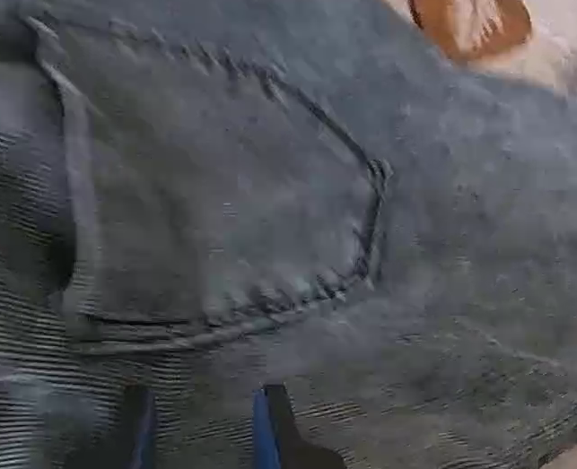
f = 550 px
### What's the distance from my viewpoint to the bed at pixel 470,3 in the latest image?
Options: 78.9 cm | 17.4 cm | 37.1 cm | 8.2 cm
37.1 cm

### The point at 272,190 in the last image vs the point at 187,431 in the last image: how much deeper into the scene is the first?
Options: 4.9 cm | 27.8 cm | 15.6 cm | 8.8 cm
4.9 cm

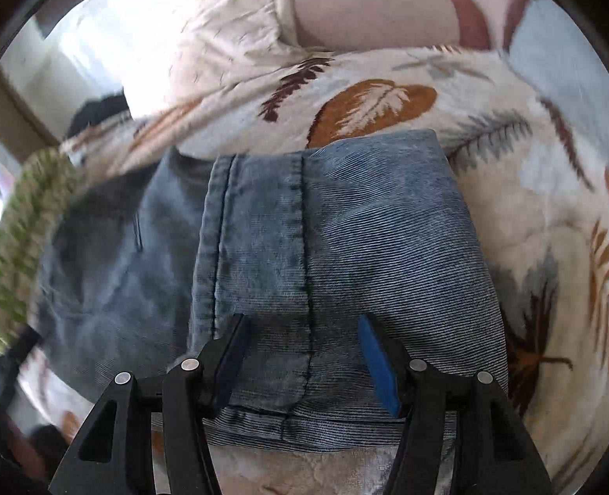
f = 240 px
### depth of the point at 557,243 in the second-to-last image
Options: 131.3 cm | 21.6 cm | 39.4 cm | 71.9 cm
21.6 cm

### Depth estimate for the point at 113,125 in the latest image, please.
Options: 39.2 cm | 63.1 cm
39.2 cm

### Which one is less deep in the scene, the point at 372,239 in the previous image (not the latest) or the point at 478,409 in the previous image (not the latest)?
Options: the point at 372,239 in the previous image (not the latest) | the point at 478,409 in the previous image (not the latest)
the point at 478,409 in the previous image (not the latest)

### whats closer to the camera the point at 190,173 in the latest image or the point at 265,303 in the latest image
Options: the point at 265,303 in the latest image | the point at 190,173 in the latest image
the point at 265,303 in the latest image

